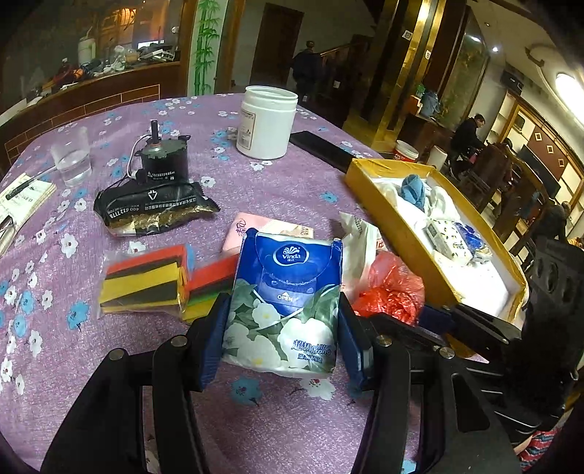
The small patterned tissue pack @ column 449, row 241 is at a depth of 24.8 cm.
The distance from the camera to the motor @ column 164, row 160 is 21.6 cm.
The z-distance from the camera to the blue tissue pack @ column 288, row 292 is 10.4 cm.
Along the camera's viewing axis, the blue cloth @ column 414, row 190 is 30.4 cm out.
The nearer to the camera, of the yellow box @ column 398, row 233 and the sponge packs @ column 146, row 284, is the sponge packs.
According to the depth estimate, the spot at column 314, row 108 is 279.4 cm from the camera.
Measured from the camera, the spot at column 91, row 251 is 17.0 cm away.
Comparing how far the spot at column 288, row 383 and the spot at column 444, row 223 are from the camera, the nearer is the spot at column 288, row 383.
